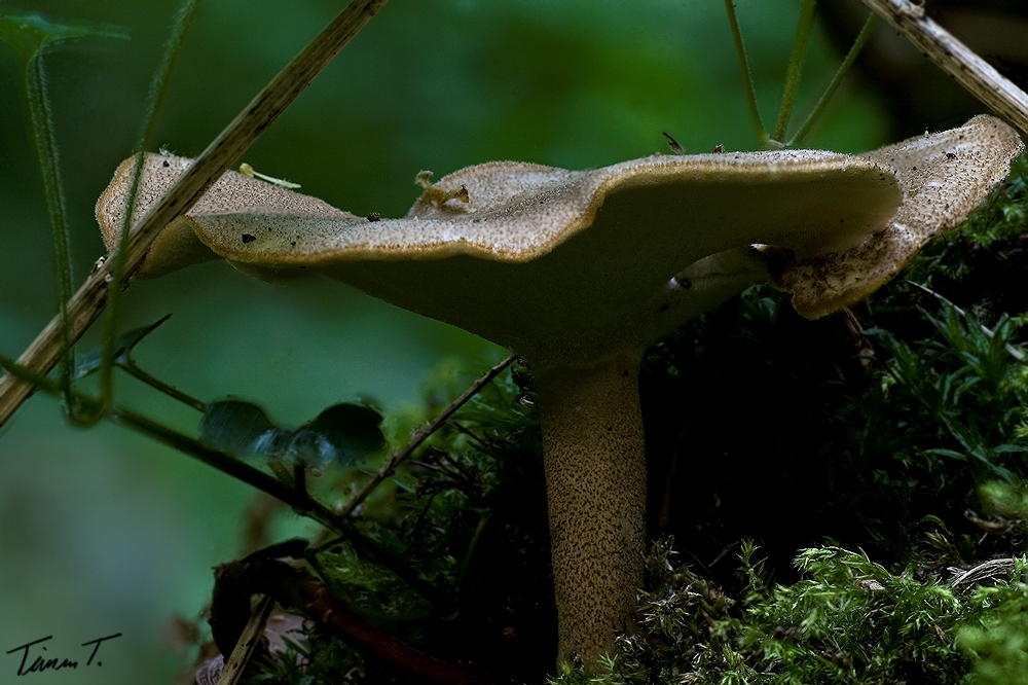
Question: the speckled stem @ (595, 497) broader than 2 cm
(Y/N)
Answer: N

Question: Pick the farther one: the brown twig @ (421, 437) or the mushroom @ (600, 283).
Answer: the brown twig

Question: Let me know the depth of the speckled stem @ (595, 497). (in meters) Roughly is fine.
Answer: ~0.09 m

